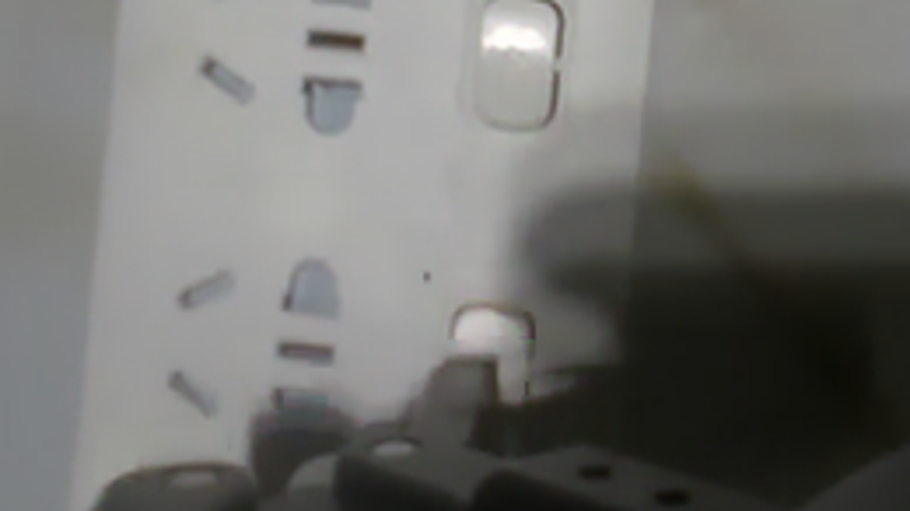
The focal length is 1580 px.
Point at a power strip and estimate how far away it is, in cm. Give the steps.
Location: (383, 29)
Opposite edges: (109, 150), (628, 199)
Apparent size = sqrt((628 - 109)^2 + (199 - 150)^2) = 521 px
Actual size: about 7.2 cm
Distance = focal length * actual size / apparent size = 1580 * 7.2 / 521 = 21.8 cm
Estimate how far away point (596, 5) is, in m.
0.218
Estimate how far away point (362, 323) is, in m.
0.217
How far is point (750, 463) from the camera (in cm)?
24.7
